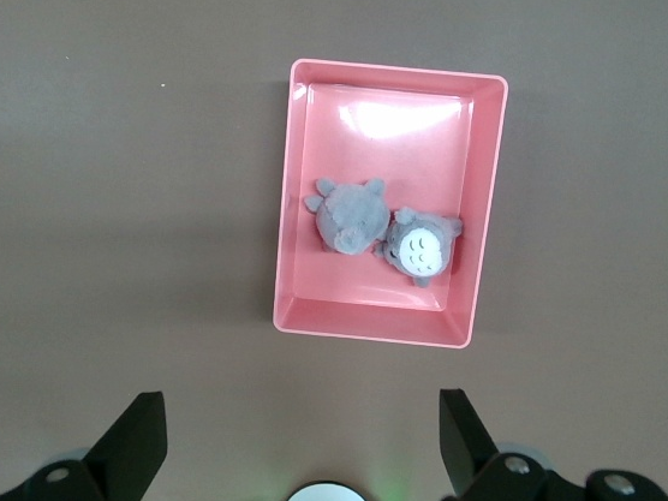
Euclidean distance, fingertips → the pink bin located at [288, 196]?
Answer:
It measures 42.3 centimeters.
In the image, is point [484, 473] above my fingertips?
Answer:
No.
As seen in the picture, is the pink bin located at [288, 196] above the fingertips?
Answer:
Yes.
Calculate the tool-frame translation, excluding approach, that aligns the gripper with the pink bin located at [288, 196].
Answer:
Move the gripper 3.9 centimeters to the left and 5.2 centimeters up.
